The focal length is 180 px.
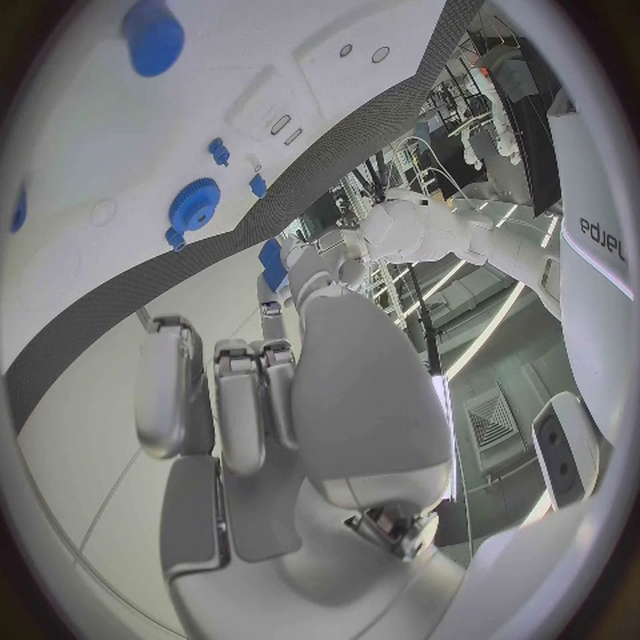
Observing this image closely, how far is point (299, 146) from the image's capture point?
208mm

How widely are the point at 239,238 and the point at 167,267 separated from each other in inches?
8.47

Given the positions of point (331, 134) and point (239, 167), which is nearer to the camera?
point (239, 167)

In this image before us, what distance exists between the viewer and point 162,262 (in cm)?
20.7

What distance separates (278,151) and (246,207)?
12.8cm

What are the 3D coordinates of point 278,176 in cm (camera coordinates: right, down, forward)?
(-6.1, -19.3, 26.3)

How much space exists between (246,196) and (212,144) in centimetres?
14.5

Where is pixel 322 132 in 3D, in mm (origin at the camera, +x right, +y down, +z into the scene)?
(11, -220, 210)

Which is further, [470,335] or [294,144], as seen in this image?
[470,335]

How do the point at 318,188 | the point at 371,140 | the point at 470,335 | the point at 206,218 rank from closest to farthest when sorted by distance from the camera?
the point at 206,218, the point at 371,140, the point at 318,188, the point at 470,335

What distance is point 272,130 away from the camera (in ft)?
0.462

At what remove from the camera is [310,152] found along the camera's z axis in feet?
0.850

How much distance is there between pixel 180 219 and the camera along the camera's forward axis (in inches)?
5.65

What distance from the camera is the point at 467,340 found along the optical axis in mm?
2435

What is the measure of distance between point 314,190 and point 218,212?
356 mm

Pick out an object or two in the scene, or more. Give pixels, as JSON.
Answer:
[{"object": "small blue block", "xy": [274, 262]}]

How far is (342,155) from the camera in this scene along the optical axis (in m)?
0.357

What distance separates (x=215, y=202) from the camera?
0.169m
